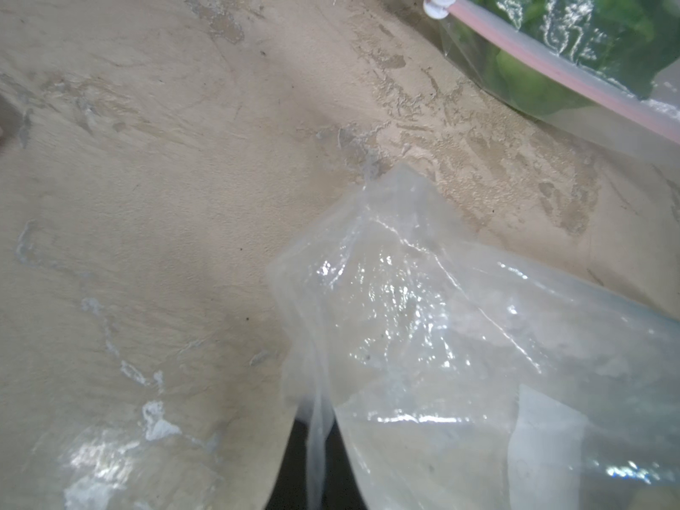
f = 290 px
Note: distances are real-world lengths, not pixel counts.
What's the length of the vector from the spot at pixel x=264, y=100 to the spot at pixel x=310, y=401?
14 centimeters.

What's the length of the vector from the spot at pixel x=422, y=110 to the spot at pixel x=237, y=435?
20 centimeters.

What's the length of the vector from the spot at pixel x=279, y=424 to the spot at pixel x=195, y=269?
8 centimeters.

